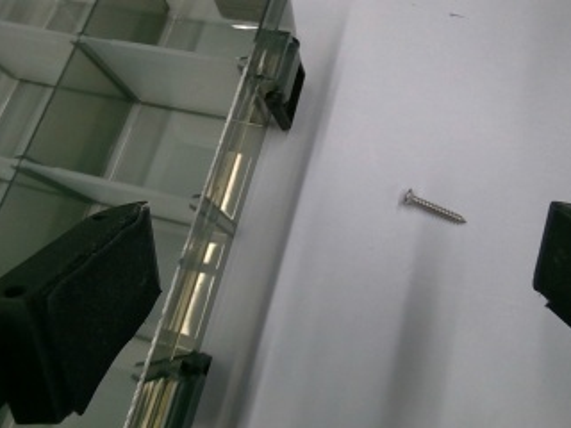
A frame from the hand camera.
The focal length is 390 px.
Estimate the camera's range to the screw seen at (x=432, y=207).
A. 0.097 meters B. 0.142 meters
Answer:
B. 0.142 meters
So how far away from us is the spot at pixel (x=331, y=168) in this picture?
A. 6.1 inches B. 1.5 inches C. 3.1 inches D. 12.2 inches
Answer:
A. 6.1 inches
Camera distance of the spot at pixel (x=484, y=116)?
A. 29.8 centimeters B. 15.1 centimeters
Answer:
B. 15.1 centimeters
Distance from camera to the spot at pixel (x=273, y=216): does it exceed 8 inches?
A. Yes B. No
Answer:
B. No
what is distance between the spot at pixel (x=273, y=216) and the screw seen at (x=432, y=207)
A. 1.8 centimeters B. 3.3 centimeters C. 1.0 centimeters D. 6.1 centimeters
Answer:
D. 6.1 centimeters
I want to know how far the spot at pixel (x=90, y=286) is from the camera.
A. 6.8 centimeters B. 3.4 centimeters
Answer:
A. 6.8 centimeters
